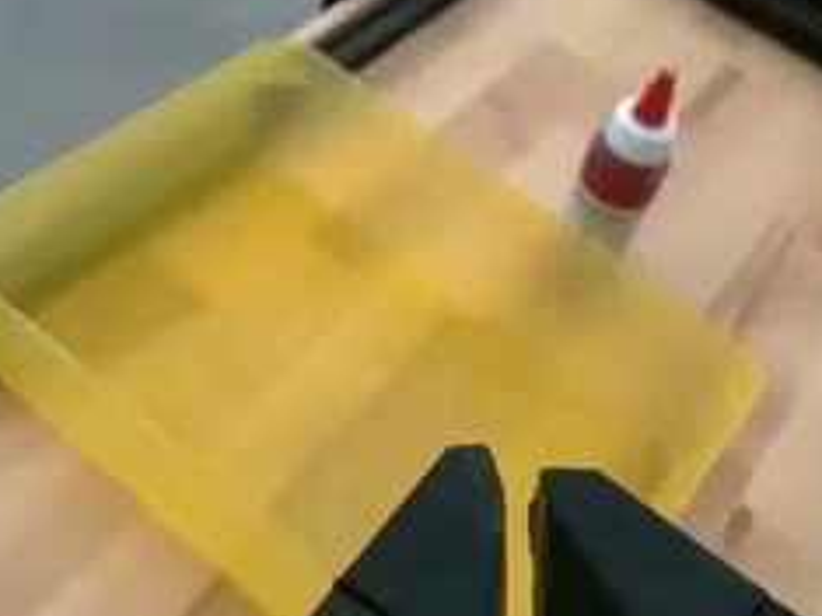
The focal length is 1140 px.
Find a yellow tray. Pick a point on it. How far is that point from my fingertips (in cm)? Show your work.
Where the fingertips would meet: pixel (531, 503), depth: about 11.0 cm
Yellow tray: pixel (348, 330), depth: about 48.3 cm
Ahead = object depth - fingertip depth = 48.3 - 11.0 = 37.3 cm
Right of the fingertips: about -4.3 cm
Down from the fingertips: about -0.8 cm
Straight-line distance = sqrt(ahead^2 + right^2 + down^2) = sqrt(37.3^2 + (-4.3)^2 + (-0.8)^2) = 37.6 cm
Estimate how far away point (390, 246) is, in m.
0.52
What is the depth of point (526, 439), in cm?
46.8
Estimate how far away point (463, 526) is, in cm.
8.6
